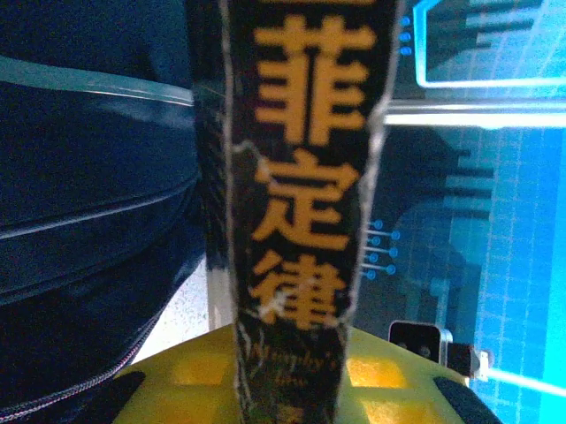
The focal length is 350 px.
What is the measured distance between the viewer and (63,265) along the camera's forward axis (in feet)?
0.484

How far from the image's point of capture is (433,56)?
0.584 m

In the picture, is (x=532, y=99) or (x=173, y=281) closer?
(x=173, y=281)

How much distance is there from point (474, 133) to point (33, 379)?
0.789 m

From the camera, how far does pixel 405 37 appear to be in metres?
0.548

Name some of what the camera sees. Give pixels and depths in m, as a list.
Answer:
- bag [89, 203]: 0.148 m

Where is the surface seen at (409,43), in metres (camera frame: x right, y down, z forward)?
(0.209, -0.277, 0.563)

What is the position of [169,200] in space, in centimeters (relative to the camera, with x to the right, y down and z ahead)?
(-6.4, -0.6, 19.3)

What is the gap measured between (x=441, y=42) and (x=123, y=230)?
574 millimetres

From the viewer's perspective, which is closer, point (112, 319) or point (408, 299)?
point (112, 319)

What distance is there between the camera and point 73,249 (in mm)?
149

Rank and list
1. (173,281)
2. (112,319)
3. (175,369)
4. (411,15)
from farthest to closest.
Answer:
(411,15), (173,281), (112,319), (175,369)

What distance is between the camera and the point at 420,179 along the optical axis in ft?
2.410

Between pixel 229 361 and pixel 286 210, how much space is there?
43 millimetres

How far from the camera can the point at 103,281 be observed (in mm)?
170

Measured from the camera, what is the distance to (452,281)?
679 mm

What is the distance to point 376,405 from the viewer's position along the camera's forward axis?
0.189 feet

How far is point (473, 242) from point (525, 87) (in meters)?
0.298
